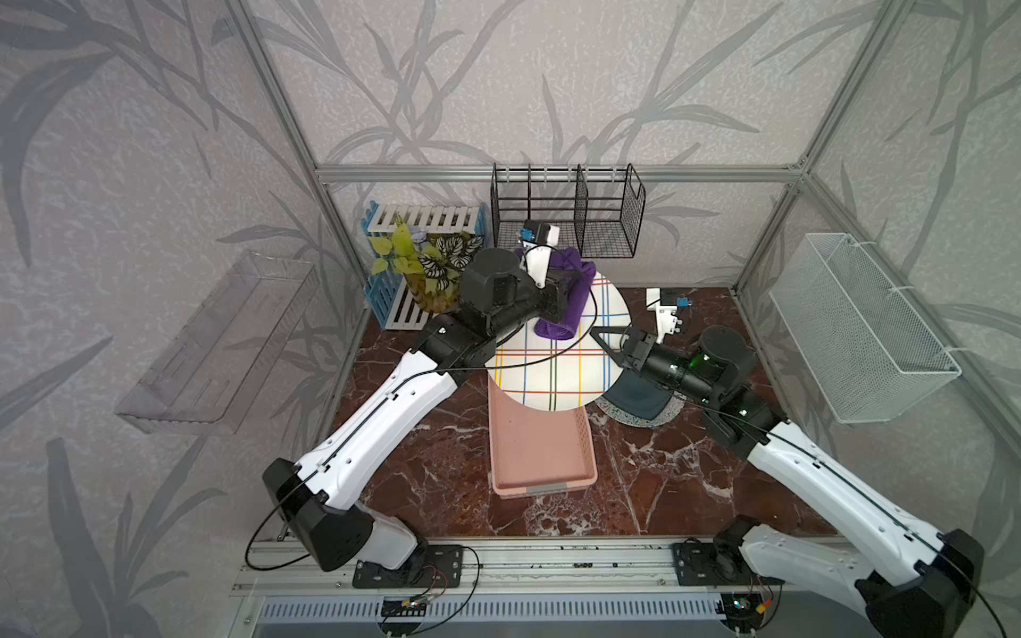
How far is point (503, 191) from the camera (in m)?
1.023
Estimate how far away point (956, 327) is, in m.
0.637
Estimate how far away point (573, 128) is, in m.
0.903
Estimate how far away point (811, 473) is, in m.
0.464
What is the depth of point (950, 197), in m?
0.646
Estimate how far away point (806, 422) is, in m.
0.986
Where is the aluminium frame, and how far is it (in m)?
(563, 172), 0.938 m
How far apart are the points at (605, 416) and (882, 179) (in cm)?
74.5
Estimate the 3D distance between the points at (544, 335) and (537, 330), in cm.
1.5
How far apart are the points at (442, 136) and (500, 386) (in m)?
0.621
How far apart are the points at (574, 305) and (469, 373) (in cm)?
23.1
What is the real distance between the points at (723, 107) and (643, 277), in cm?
49.8
